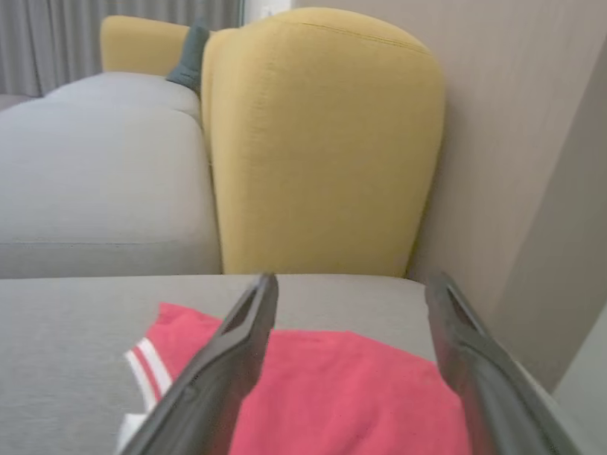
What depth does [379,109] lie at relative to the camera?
484 mm

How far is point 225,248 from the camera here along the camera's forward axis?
58.6 centimetres

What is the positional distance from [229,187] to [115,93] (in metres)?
1.235

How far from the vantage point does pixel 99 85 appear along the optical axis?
1663 millimetres

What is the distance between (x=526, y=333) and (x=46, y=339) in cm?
53.0

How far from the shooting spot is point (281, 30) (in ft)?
1.516

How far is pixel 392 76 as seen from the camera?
0.474m

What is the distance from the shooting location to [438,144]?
52.3 cm

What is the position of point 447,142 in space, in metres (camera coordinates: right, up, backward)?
(0.220, 0.131, -0.552)

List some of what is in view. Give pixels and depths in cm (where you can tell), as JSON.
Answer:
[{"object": "beige wall", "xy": [538, 104], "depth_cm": 39.8}, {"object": "red fabric", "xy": [345, 403]}, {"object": "mustard-yellow upholstered armrest", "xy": [323, 143], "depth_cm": 48.8}]

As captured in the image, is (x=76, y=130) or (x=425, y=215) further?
(x=76, y=130)

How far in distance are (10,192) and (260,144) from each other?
386 mm

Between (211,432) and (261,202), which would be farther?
(261,202)

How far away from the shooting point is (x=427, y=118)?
0.503 m

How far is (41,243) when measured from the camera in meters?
0.523

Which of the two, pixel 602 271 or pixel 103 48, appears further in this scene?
pixel 103 48

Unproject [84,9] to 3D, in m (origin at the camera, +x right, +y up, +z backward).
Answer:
(-1.638, 1.640, -3.009)

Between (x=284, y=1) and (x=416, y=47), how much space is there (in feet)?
4.970
